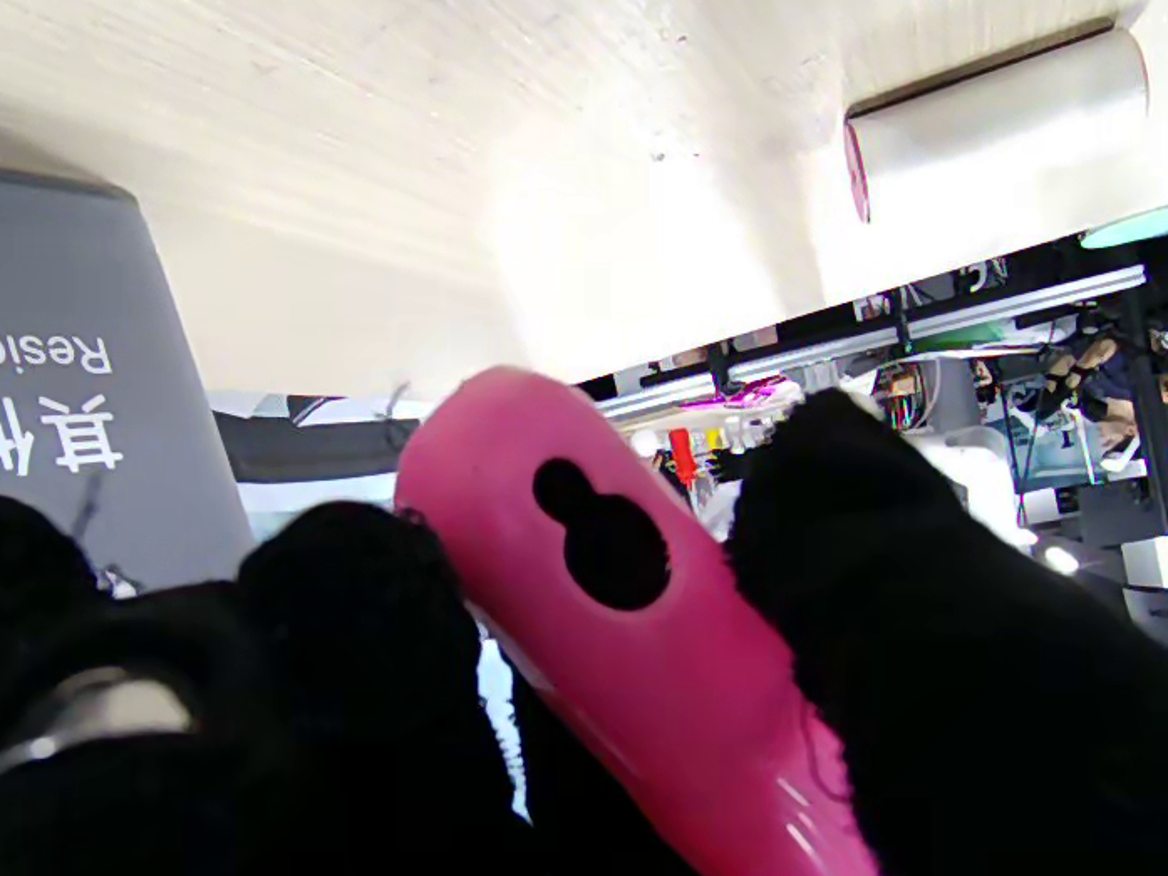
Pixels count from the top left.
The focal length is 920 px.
What gripper opening do I need for the white refill roll? Report lengths in cm. Tell me briefly. 4.3 cm wide.
Give the depth of the white refill roll relative to the camera. Report lengths in cm. Tell me briefly. The white refill roll sits about 36.3 cm away.
How long would the white refill roll be if I held it up to a ruler? Report lengths in cm. Tell me briefly. around 11.8 cm
